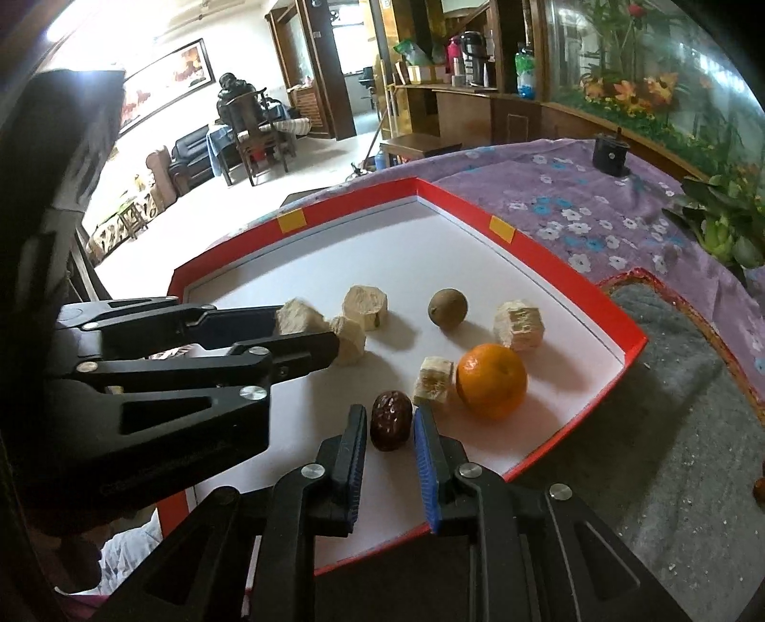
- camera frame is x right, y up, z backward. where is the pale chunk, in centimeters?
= [2.1, -1.9, -12.5]
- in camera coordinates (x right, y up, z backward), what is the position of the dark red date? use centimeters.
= [0.3, -3.4, -12.1]
